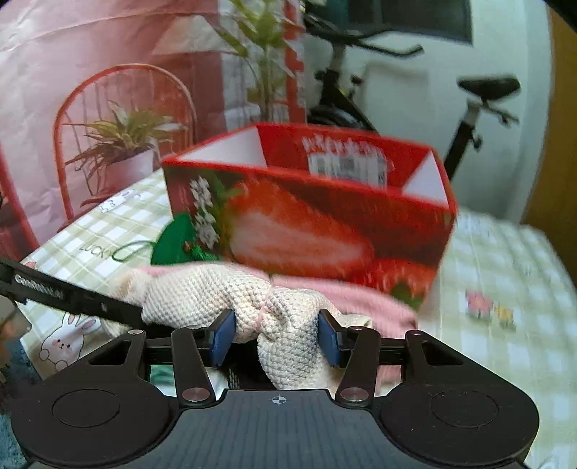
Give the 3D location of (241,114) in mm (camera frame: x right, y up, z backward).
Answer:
(-114, 455, -803)

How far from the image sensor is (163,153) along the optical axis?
0.68 meters

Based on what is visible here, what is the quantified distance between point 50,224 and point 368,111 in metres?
1.38

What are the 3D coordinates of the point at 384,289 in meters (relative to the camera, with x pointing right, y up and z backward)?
(0.103, -0.036, -0.239)

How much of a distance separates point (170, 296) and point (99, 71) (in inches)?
25.01

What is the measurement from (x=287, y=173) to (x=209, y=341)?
16.6 cm

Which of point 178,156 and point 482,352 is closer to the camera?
point 482,352

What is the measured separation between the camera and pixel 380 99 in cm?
108.8

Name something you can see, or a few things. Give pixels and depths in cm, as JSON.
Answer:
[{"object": "red chair", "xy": [119, 137], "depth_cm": 55.4}, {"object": "exercise bike", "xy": [480, 105], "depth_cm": 60.3}]

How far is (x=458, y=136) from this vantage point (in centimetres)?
71.7

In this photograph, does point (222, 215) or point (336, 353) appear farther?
point (222, 215)

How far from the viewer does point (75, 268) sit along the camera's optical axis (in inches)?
12.95

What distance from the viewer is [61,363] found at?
0.662 ft

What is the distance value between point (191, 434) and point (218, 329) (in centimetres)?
6.0

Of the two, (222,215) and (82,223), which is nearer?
(222,215)

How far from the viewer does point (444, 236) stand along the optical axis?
18.2 cm

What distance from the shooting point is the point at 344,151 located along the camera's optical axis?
39.6 centimetres

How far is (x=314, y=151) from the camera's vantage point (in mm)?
419
